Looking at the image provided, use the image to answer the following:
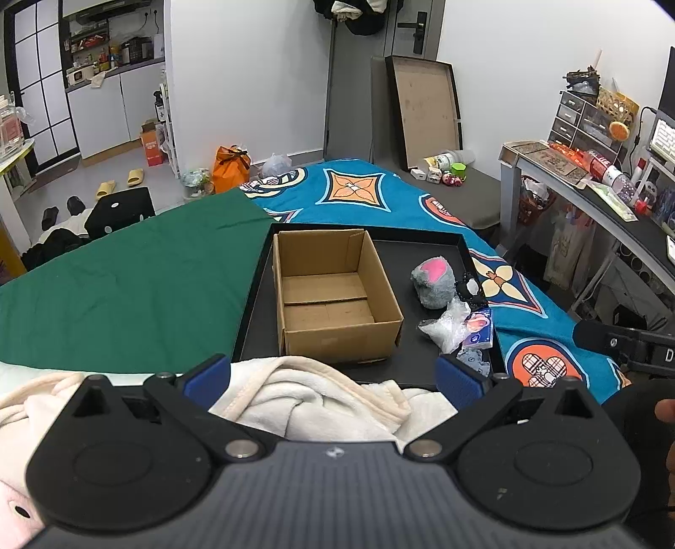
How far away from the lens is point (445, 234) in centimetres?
64.4

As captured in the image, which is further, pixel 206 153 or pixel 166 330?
pixel 206 153

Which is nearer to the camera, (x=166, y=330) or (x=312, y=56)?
(x=166, y=330)

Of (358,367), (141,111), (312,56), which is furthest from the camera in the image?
(141,111)

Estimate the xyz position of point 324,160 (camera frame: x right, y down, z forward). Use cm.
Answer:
(-6.5, -81.9, 202.5)

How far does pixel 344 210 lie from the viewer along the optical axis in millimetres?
752

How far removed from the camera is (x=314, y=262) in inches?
21.40

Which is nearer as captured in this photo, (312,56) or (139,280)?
(139,280)

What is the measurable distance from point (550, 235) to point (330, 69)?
1.524 metres

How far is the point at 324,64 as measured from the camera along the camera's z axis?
154.7cm

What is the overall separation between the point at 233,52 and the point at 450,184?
1281 mm

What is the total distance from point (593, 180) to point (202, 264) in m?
0.923

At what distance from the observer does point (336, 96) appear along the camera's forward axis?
5.444ft

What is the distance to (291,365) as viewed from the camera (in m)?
0.365

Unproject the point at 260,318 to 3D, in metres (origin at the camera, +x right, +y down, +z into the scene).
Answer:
(-0.120, 0.060, 0.501)

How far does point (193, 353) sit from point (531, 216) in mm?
913

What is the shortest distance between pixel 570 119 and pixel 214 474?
1.016 metres

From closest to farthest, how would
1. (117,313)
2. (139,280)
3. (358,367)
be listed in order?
(358,367) → (117,313) → (139,280)

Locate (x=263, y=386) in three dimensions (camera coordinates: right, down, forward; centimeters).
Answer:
(-8.0, 12.0, 33.8)

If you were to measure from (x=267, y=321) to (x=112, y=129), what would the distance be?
2632 mm

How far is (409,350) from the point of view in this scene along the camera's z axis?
18.73 inches

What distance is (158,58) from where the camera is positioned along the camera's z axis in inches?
70.77

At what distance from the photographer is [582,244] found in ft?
2.323
